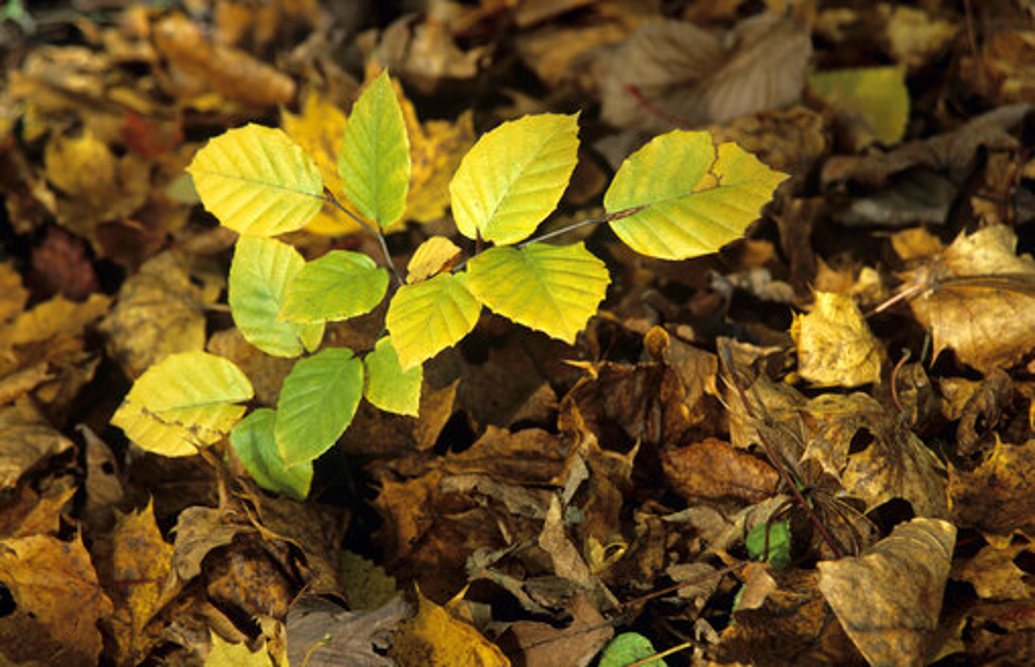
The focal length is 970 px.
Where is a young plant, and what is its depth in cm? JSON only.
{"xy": [436, 287], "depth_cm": 29.5}
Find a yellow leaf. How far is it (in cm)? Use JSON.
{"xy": [836, 344], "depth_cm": 32.7}
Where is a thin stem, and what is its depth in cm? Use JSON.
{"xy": [369, 228], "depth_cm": 32.3}
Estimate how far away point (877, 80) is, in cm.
46.0
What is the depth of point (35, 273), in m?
0.467
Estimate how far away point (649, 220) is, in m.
0.301
